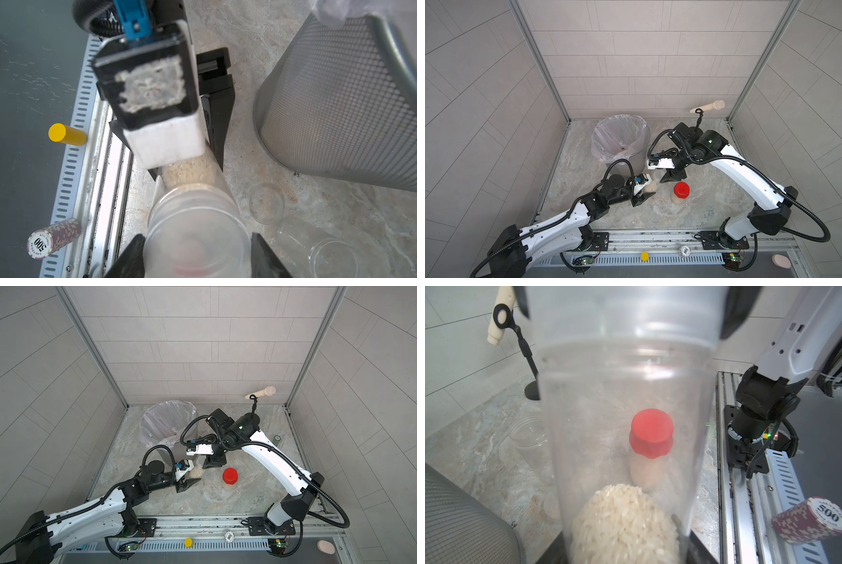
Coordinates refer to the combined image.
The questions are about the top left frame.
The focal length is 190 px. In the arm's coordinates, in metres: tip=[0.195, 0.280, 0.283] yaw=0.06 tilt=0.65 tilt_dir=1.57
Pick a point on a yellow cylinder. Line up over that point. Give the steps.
Yellow cylinder: at (67, 134)
Spot straight below the gripper: (188, 191)
Offset right in the picture: about -0.213 m
Offset up in the picture: about 0.094 m
Picture right, in the arm's axes = (cos(yaw), sin(yaw)) = (cos(0.06), sin(0.06)) = (0.998, 0.060)
Picture up, in the arm's axes = (-sin(yaw), cos(yaw)) = (-0.060, 0.998)
Move = offset right * picture right + offset up * picture up = -0.213 * (0.998, 0.060) + 0.094 * (-0.060, 0.998) = (-0.218, 0.081) m
Goal = tip + move = (0.195, 0.280) + (-0.218, 0.081) = (-0.023, 0.361) m
Distance to move = sqrt((-0.218)^2 + 0.081^2) = 0.233 m
Lined up to begin with (within 0.02 m)? 0.233 >= 0.02, so no
